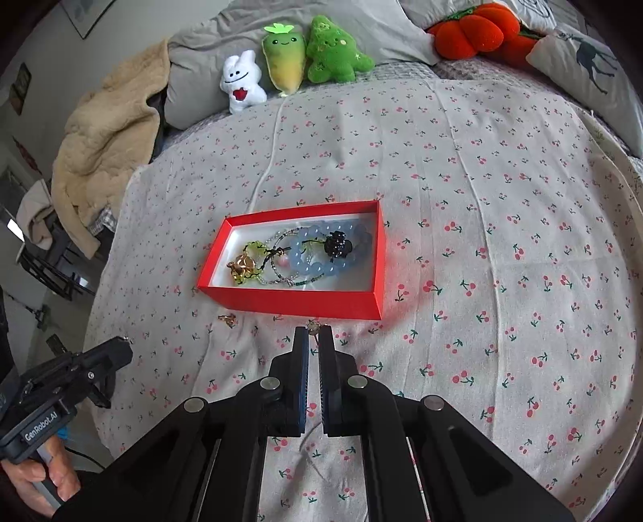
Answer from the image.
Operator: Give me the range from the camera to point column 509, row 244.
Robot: Approx. 19.5 cm
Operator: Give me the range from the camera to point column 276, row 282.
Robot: Approx. 22.8 cm
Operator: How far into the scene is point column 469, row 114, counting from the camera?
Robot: Approx. 28.0 cm
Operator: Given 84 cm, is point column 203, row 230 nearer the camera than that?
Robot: Yes
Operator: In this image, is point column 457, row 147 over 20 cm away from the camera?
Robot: Yes
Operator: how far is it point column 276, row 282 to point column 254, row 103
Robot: Approx. 57.4 cm
